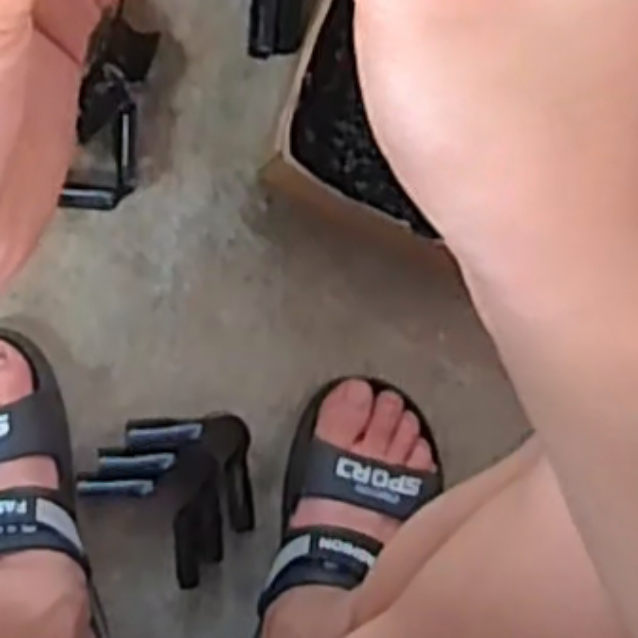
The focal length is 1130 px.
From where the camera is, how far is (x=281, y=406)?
784 mm

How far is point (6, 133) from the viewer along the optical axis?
233 mm

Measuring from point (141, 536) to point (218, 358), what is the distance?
0.134m

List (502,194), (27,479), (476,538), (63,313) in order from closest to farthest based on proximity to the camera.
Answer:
(502,194) → (476,538) → (27,479) → (63,313)

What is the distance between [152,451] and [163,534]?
0.196ft

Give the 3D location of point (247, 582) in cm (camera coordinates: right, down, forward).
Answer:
(-5.0, 18.5, 77.7)

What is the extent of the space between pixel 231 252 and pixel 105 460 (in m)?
0.166

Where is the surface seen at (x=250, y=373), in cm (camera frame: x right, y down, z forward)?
(-4.8, 3.8, 78.1)

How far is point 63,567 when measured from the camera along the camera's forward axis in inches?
26.79

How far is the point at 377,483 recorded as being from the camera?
74.5 centimetres

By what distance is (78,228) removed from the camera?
754 mm

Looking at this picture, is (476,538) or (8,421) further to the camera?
(8,421)

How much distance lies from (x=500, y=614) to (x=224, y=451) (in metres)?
0.381

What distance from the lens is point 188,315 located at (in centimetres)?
77.2

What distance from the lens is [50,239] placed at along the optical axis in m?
0.757

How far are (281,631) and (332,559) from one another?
0.182ft

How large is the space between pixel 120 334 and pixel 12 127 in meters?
0.535

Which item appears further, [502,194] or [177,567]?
[177,567]

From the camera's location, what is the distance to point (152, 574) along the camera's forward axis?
29.84 inches

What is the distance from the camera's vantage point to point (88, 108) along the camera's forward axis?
2.462 feet

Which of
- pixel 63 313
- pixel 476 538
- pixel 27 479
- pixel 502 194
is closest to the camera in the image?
pixel 502 194

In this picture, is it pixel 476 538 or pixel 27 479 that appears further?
pixel 27 479

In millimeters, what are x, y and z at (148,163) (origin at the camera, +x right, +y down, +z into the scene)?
(-113, -101, 755)
